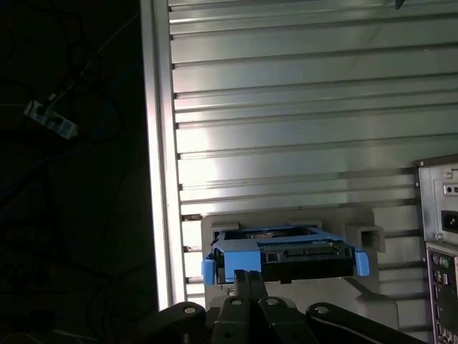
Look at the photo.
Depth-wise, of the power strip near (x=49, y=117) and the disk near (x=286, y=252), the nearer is the disk.
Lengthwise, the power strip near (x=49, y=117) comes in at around 249 mm.
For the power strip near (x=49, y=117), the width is 76 mm.
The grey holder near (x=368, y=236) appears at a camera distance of 329 mm.
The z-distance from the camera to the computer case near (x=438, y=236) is 339 mm.
